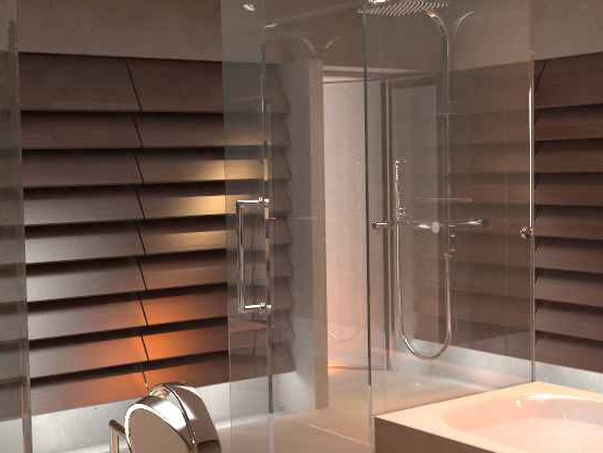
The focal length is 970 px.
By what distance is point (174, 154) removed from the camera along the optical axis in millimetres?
5237

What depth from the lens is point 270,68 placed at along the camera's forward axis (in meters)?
4.27

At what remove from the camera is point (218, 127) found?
5.37 m

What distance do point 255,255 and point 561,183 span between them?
2.88m

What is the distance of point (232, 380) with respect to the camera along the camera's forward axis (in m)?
4.13

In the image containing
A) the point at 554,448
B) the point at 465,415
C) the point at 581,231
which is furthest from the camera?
the point at 581,231

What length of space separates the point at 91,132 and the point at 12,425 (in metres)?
2.94

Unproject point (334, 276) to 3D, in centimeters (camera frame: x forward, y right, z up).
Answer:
(454, 15, -23)

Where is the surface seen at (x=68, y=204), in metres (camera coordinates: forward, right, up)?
(4.82, -1.18, 0.11)

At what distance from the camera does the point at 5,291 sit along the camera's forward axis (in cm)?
210

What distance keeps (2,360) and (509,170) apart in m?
2.40

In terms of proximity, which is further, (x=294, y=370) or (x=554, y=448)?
(x=294, y=370)

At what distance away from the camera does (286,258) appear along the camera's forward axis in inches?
172

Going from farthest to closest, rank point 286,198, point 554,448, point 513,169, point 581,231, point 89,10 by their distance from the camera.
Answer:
1. point 581,231
2. point 89,10
3. point 286,198
4. point 513,169
5. point 554,448

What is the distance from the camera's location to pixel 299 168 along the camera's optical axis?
439cm

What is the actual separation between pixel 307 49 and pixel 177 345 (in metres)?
1.82

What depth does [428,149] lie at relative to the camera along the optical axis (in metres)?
3.64

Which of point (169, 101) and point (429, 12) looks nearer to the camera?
point (429, 12)

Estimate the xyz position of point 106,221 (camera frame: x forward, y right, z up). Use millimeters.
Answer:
(4918, -1008, 25)

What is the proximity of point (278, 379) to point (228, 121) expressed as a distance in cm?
120

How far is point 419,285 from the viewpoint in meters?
3.64

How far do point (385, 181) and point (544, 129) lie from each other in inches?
104

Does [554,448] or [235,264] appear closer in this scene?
[554,448]
